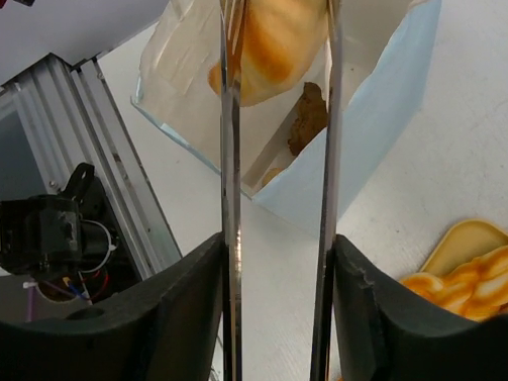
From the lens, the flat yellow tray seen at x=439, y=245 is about 43.2cm away.
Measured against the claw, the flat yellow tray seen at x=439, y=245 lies right.
